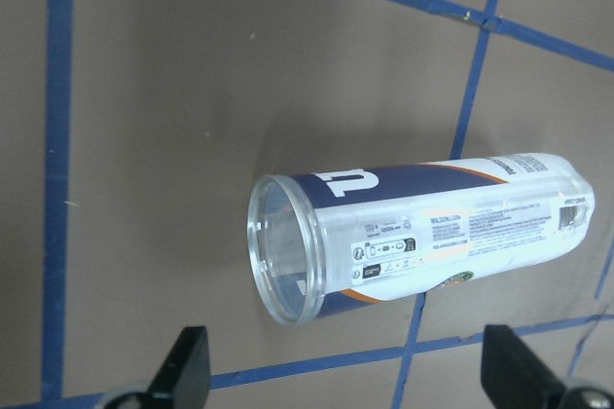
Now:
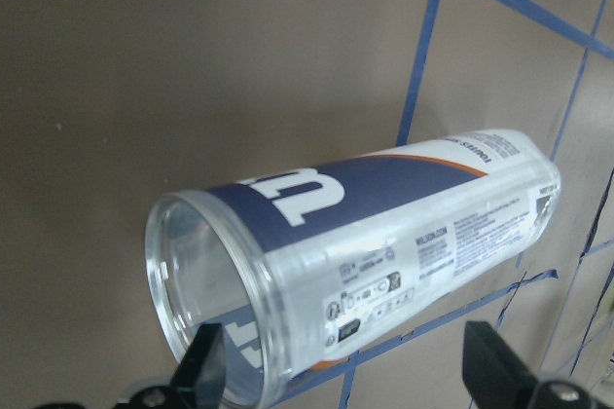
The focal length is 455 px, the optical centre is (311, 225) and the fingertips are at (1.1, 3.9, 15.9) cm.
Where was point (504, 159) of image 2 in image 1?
[529, 173]
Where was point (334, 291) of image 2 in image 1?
[360, 240]
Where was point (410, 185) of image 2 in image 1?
[433, 183]
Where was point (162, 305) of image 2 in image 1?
[254, 251]
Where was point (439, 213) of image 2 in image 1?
[454, 204]
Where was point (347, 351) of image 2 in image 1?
[372, 290]
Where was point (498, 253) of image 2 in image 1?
[518, 247]
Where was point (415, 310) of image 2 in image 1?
[432, 277]
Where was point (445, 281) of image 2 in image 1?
[460, 258]
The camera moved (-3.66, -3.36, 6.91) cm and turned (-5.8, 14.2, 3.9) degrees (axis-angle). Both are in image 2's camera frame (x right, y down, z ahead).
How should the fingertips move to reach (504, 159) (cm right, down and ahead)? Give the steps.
Match in image 1: (529, 173)
Lens distortion: small
Corrected for the turn = (529, 173) rotated by (5.8, -14.2, -3.9) degrees = (400, 121)
Disparity in x = 400 - 504 = -104 px
Pixels from centre = 400 - 311 = 89 px
Depth = (focal length * move right - pixels from centre * move ahead) / disparity = (455 * (-3.66) - 89 * 6.91) / (-104) = (-1665.3 - 614.99) / (-104) = -2280.29 / (-104) = 21.9 cm
Right of the camera = (x - centre x) * depth / focal length = (504 - 311) * 21.9 / 455 = 9.3 cm
Down from the camera = (y - centre y) * depth / focal length = (159 - 225) * 21.9 / 455 = -3.2 cm
Offset = (right, down, depth) - fingertips = (9.3, -3.2, 21.9) - (1.1, 3.9, 15.9) = (8.2, -7.1, 6.0) cm
Between the fingers? no
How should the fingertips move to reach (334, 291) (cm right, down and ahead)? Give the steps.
Match in image 1: (360, 240)
Lens distortion: small
Corrected for the turn = (360, 240) rotated by (5.8, -14.2, -3.9) degrees = (246, 194)
Disparity in y = 194 - 291 = -97 px
Pixels from centre = 194 - 225 = -31 px
Depth = (focal length * move down - pixels from centre * move ahead) / disparity = (455 * (-3.36) - (-31) * 6.91) / (-97) = (-1528.8 - (-214.21)) / (-97) = -1314.59 / (-97) = 13.6 cm
Right of the camera = (x - centre x) * depth / focal length = (334 - 311) * 13.6 / 455 = 0.7 cm
Down from the camera = (y - centre y) * depth / focal length = (291 - 225) * 13.6 / 455 = 2.0 cm
Offset = (right, down, depth) - fingertips = (0.7, 2.0, 13.6) - (1.1, 3.9, 15.9) = (-0.4, -1.9, -2.3) cm
Between the fingers? no
